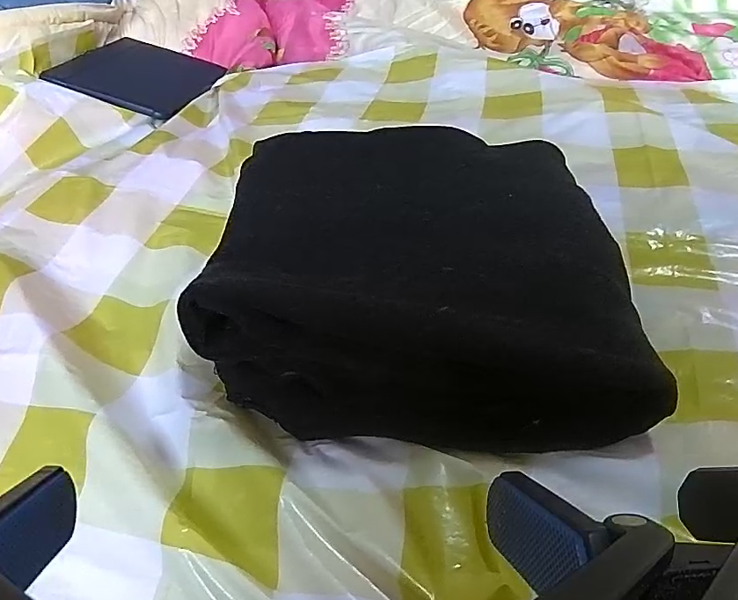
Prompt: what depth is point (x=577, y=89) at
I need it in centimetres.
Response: roughly 56.2 centimetres

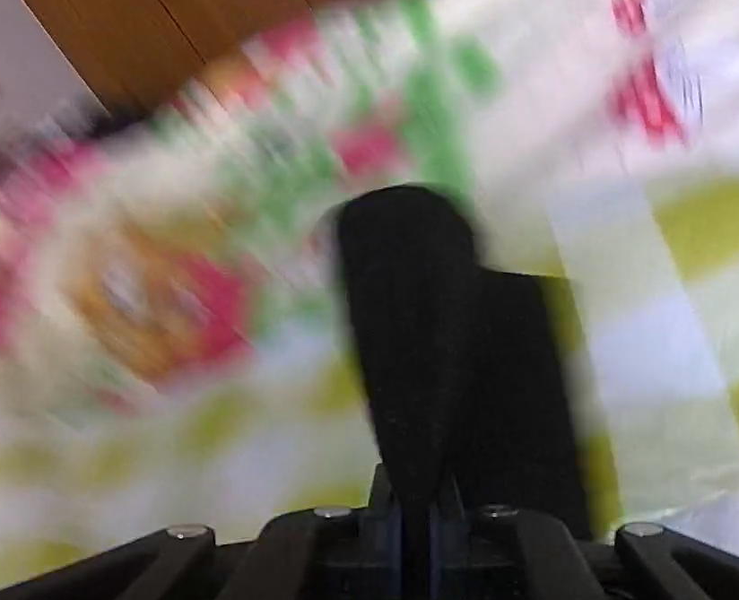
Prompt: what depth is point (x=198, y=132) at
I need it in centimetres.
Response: roughly 91.2 centimetres

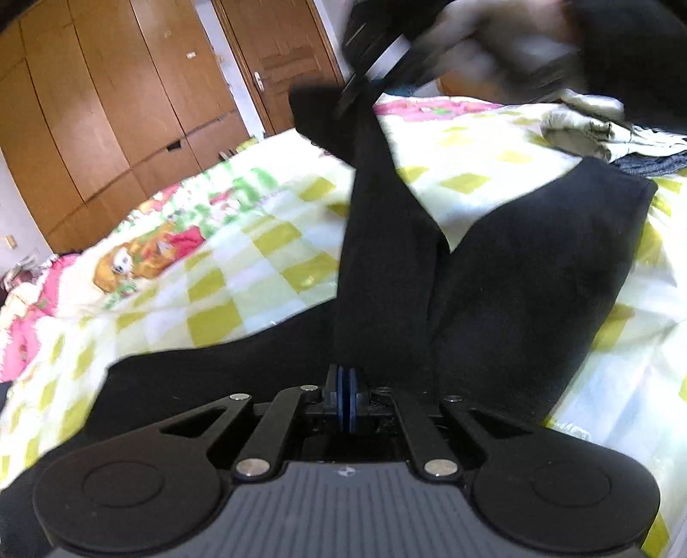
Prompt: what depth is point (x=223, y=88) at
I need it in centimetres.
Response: roughly 169.9 centimetres

